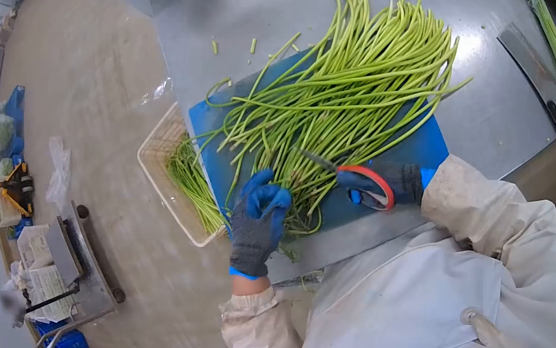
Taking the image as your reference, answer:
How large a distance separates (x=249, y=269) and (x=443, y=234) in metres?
0.28

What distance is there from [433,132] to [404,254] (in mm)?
264

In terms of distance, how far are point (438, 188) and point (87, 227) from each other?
8.352 ft

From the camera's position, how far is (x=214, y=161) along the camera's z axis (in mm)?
542

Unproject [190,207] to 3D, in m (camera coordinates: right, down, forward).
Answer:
(-0.461, 0.180, 1.345)

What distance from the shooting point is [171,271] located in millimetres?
1676

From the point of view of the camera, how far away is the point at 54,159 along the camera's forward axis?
6.740 ft

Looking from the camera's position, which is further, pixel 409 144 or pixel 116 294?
pixel 116 294

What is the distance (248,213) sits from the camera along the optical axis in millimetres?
364

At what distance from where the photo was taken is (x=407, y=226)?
465 mm

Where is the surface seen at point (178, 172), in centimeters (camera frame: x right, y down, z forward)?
(-54.4, -0.9, 138.3)

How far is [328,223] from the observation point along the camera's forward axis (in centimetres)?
49.9

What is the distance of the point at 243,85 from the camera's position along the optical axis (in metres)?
0.52

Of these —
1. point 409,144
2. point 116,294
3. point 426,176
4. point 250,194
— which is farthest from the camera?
point 116,294

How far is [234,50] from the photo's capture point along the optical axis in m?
0.56

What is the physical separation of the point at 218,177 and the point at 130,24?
83.00 inches

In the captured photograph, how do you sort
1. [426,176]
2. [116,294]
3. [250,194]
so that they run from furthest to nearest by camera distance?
[116,294] > [250,194] > [426,176]

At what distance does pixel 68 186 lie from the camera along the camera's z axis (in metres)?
2.07

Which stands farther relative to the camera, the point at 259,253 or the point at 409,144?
the point at 409,144

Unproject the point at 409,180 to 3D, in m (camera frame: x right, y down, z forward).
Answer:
(0.176, 0.010, 0.325)

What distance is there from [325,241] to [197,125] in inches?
14.48

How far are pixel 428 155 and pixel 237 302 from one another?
400mm

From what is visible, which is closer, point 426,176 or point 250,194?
point 426,176
